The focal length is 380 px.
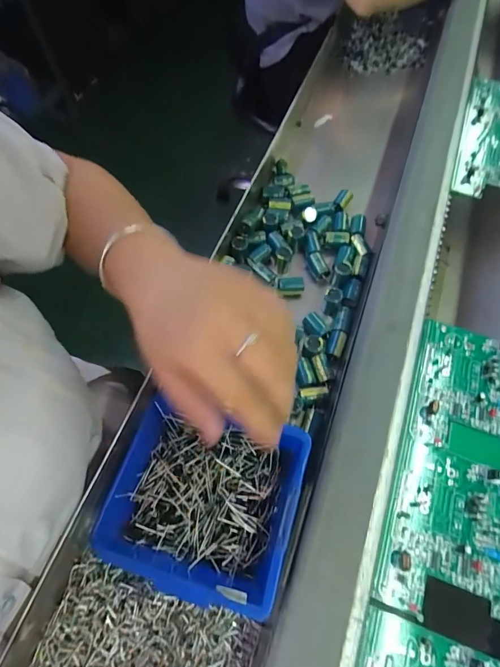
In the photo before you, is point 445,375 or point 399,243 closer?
point 445,375

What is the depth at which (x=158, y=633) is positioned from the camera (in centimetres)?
26.6

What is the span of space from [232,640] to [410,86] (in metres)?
0.87

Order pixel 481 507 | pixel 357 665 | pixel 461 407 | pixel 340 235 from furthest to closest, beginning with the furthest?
pixel 340 235, pixel 461 407, pixel 481 507, pixel 357 665

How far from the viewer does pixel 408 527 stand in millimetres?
263

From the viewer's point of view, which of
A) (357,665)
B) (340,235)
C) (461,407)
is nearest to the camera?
(357,665)

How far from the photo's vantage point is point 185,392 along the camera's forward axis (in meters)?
0.21

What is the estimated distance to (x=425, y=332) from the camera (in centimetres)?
33.3

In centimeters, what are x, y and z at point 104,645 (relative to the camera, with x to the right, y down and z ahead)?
(-10.2, 21.9, 26.4)

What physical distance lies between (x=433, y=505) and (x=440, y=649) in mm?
82

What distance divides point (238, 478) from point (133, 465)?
0.272 ft

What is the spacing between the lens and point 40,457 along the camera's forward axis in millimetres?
237

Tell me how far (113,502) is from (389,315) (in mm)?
263

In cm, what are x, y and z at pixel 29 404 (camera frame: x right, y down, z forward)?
(-13.5, 4.4, 23.1)

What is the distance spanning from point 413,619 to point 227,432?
17.1cm

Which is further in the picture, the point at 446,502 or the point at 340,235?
the point at 340,235

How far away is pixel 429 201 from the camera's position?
376 mm

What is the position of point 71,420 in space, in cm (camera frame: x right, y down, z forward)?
(-12.9, 6.3, 27.1)

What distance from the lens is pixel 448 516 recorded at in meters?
0.27

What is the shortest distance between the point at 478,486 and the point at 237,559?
184 millimetres

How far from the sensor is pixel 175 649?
0.26m

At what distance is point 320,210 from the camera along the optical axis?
45.7cm

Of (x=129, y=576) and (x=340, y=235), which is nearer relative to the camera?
(x=129, y=576)
